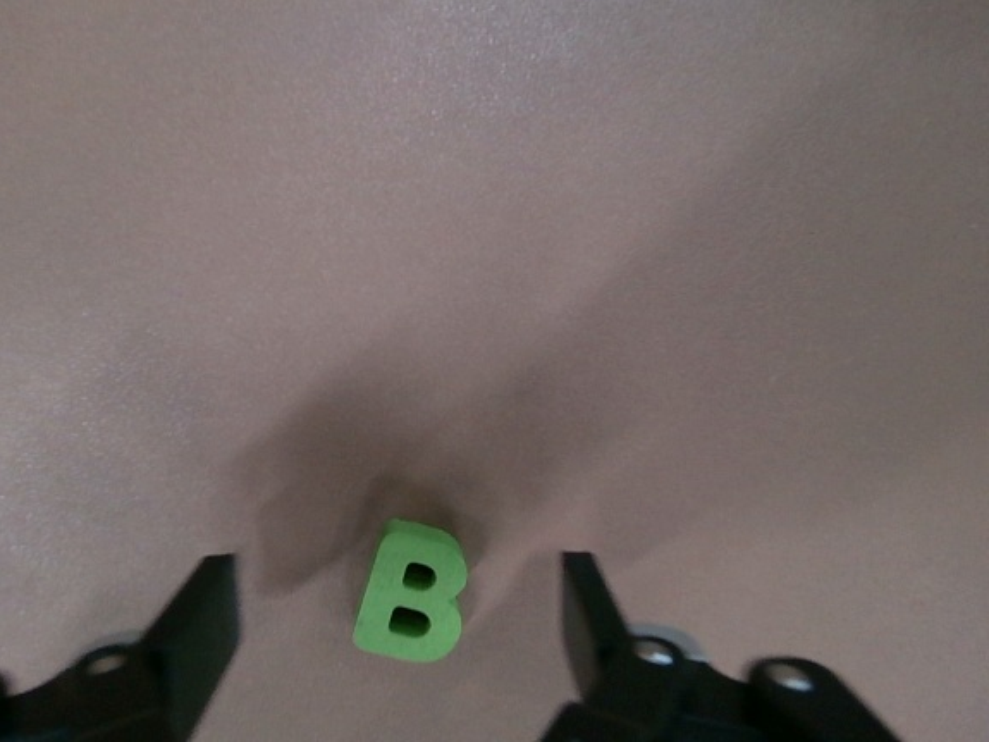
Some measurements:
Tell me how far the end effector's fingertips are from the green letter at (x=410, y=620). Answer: Close to 1.2 cm.
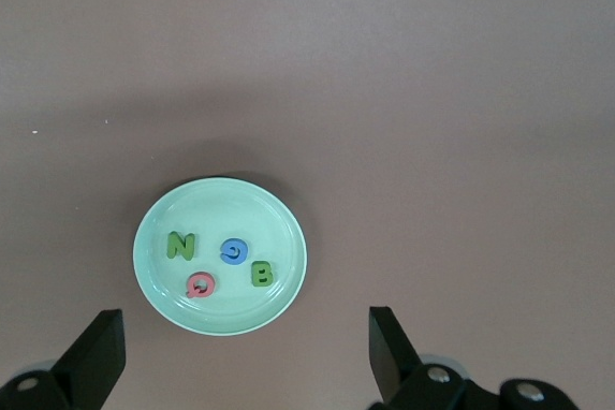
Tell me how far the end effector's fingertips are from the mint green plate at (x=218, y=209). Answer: Close to 32.2 cm.
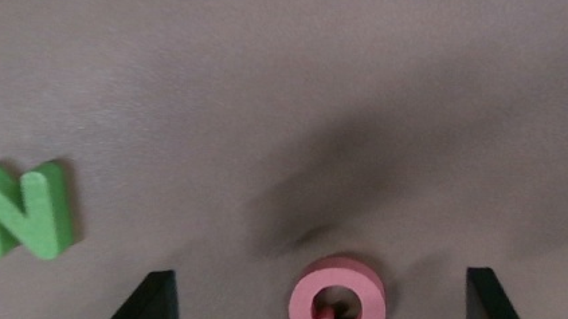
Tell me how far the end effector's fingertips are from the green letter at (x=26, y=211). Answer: Close to 10.4 cm.
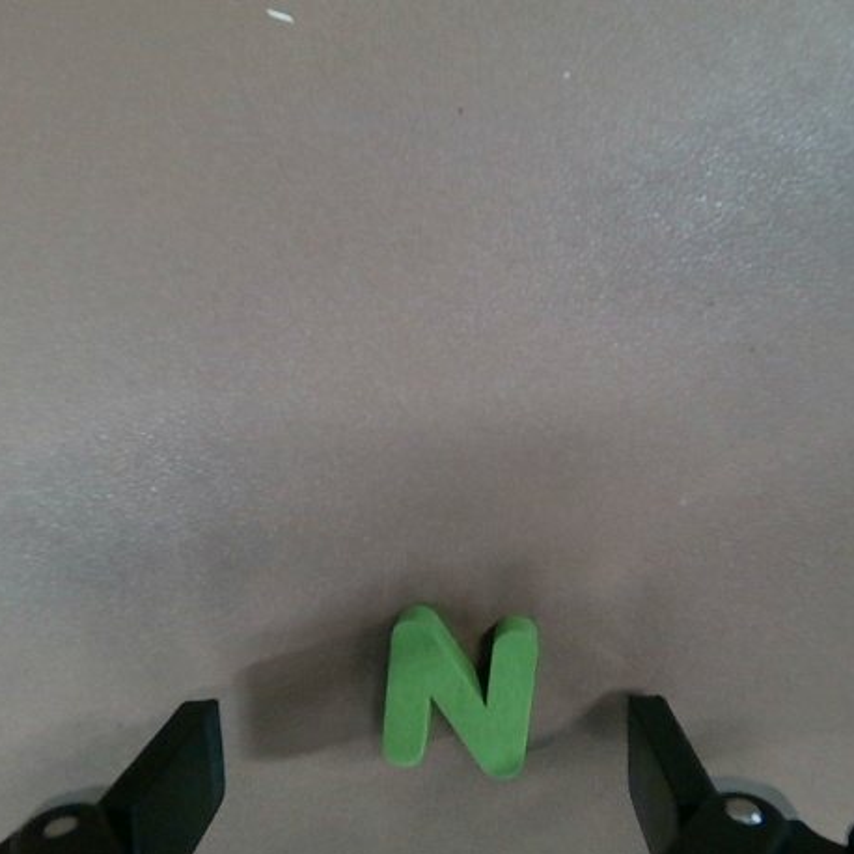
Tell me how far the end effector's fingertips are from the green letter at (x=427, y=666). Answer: Close to 2.3 cm.
